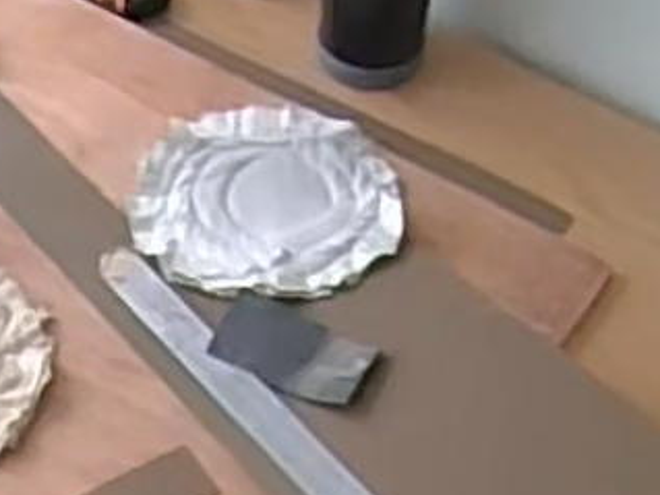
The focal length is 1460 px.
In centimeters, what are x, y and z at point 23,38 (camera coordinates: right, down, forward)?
(-23.1, -15.8, 109.5)

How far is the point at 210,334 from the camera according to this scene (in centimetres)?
92.1

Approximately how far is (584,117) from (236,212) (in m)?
0.286

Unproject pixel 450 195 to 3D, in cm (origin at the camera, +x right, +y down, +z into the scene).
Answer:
(8.3, -3.6, 104.5)

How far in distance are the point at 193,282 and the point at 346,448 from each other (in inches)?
6.33

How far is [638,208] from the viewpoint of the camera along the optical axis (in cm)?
105.6

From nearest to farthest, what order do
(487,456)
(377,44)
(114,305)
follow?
(487,456), (114,305), (377,44)

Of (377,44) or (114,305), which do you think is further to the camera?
(377,44)

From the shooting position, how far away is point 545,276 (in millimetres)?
994

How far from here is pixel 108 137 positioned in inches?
40.72

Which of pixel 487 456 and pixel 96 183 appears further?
pixel 96 183

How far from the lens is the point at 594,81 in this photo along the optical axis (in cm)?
113.6

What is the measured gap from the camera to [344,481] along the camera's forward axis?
856 mm

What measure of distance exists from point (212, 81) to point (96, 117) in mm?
93

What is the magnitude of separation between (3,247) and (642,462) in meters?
0.432

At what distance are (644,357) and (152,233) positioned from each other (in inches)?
13.06

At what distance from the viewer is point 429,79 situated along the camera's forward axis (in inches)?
43.95

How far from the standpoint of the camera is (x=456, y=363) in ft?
2.916

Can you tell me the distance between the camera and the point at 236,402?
893 millimetres

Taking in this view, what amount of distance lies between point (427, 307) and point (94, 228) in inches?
9.10

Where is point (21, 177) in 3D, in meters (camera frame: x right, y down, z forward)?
(-0.215, -0.050, 1.008)

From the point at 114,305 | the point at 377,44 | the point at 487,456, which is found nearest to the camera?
the point at 487,456
